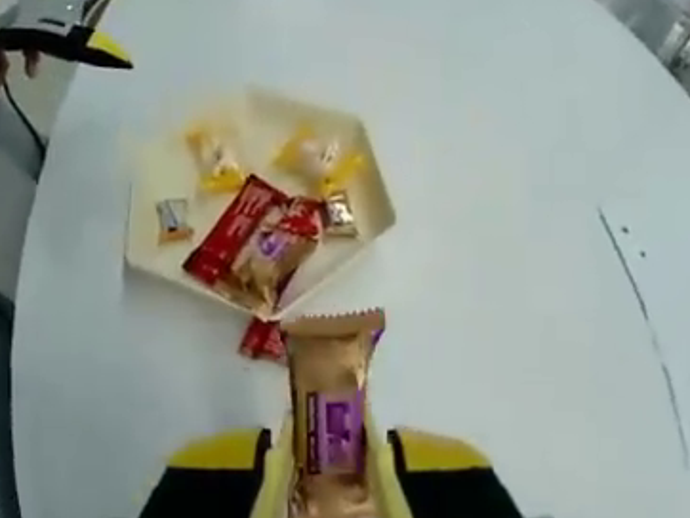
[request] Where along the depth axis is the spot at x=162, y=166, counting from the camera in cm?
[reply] 31.4 cm
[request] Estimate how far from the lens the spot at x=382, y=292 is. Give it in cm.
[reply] 29.9 cm
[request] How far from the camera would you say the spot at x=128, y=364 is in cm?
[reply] 24.7 cm
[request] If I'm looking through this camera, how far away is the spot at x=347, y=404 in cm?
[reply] 12.9 cm
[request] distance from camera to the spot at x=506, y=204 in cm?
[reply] 35.7 cm
